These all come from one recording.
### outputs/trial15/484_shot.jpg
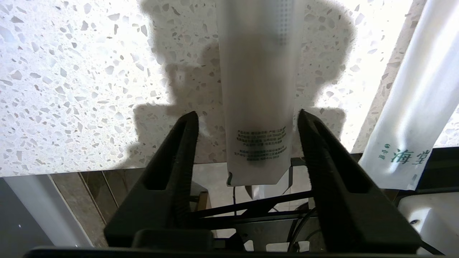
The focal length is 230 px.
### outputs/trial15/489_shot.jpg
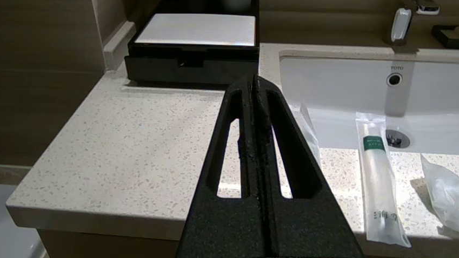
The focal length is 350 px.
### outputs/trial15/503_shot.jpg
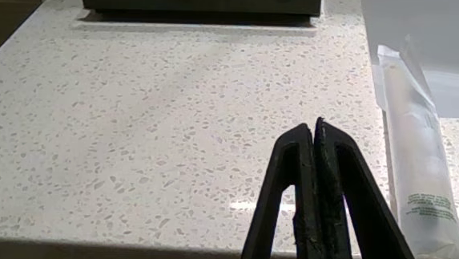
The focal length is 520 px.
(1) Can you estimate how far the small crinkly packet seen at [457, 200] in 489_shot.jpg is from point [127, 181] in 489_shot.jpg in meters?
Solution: Somewhere around 0.355 meters.
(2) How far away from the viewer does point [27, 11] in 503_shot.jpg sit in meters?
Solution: Roughly 0.557 meters.
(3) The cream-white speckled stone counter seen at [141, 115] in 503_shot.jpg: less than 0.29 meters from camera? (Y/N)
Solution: N
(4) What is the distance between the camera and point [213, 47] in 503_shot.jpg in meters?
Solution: Somewhere near 0.449 meters.
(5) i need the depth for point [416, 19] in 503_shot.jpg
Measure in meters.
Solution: 0.615 meters or so.
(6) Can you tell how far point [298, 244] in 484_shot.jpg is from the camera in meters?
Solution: 0.274 meters.
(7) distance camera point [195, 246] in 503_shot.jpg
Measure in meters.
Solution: Somewhere near 0.280 meters.
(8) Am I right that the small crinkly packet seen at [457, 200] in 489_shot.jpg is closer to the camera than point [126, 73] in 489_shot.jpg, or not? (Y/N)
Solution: Y
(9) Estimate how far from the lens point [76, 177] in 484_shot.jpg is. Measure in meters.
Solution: The camera is 0.487 meters from point [76, 177] in 484_shot.jpg.
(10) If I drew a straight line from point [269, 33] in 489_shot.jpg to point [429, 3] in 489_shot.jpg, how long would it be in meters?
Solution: Just about 0.304 meters.
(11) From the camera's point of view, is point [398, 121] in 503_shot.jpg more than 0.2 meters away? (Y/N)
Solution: Y
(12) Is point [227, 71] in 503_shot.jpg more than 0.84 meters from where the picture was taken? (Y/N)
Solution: N
